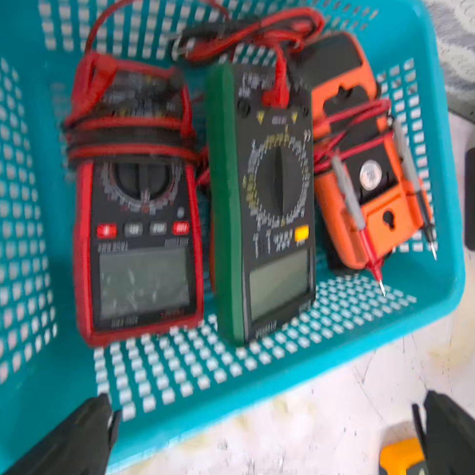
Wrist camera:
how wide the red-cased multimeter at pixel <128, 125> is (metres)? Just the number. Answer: 0.073
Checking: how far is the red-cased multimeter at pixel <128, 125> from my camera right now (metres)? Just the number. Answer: 0.202
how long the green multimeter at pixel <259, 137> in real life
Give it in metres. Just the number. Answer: 0.162
